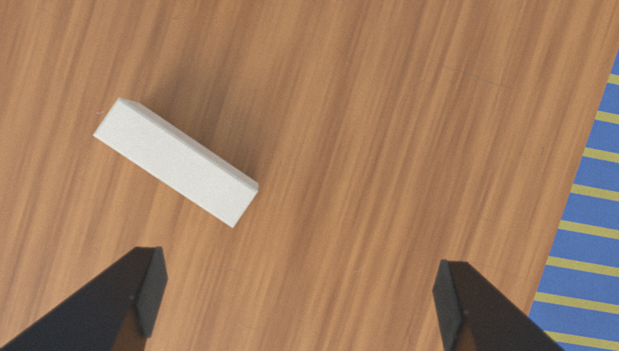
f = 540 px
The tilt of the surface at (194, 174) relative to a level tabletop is 0 deg.
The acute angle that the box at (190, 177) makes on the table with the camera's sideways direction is 35 deg.
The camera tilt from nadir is 6 deg.
